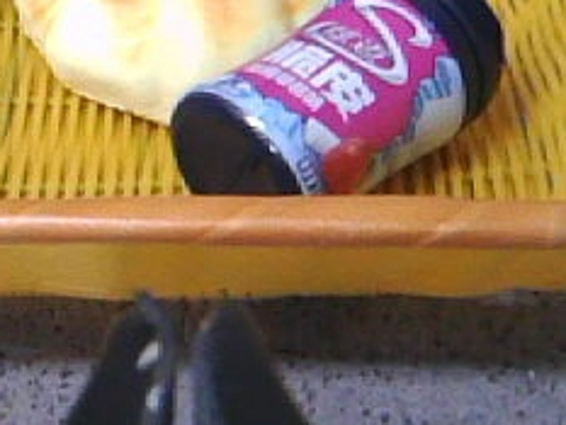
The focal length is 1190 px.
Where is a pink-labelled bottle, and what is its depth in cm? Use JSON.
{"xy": [394, 66], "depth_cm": 29.2}
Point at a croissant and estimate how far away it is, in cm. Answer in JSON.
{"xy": [129, 35], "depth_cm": 32.9}
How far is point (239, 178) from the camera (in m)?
0.286
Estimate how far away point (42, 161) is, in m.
0.336
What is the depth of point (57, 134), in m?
0.344
